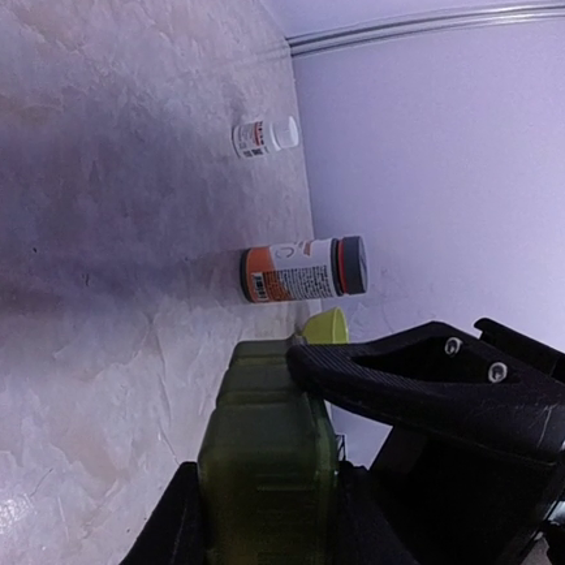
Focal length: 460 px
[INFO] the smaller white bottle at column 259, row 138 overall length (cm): 6.5
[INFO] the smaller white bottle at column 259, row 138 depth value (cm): 43.3
